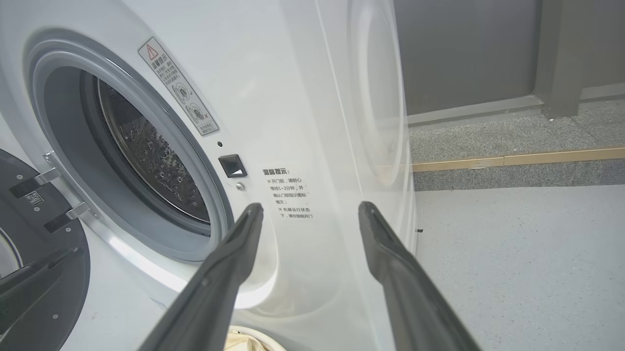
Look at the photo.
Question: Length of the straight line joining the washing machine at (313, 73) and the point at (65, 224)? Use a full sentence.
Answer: The estimated distance from the point at (65, 224) to the washing machine at (313, 73) is 0.514 m.

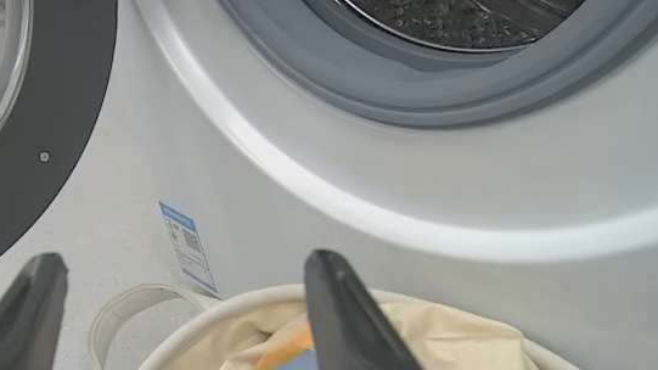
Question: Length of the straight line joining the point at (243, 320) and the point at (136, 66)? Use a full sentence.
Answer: The estimated distance from the point at (136, 66) to the point at (243, 320) is 0.266 m.

